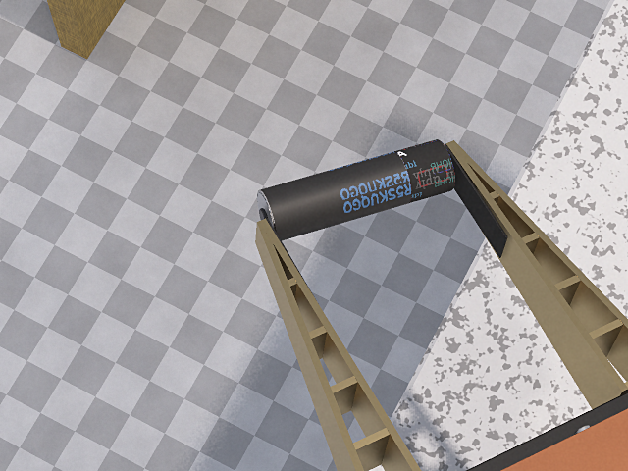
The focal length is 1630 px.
camera to the battery seen at (x=357, y=189) longer than camera to pixel (x=245, y=64)?
Answer: Nope.
Distance from the battery seen at (x=357, y=189) to pixel (x=555, y=260)? [m]
Answer: Estimated: 0.069 meters.
Say which is more distant from the camera: pixel (x=571, y=246) or pixel (x=300, y=231).
Answer: Pixel (x=571, y=246) is the farther one.
distance from camera to pixel (x=478, y=237)? [m]
Answer: It's about 1.603 meters away.
